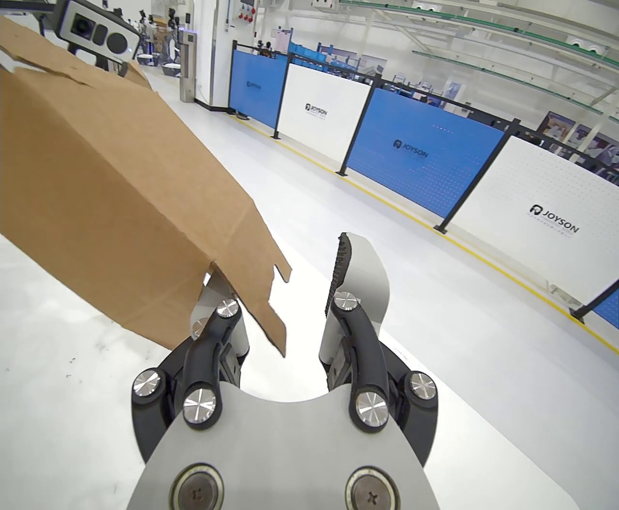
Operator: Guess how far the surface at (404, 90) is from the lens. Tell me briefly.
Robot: Roughly 2.27 meters.
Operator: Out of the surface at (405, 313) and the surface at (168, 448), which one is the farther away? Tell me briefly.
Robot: the surface at (405, 313)
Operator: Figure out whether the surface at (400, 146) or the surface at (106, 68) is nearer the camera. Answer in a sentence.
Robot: It's the surface at (106, 68).
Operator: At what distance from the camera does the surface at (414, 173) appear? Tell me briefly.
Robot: About 2.33 meters from the camera.
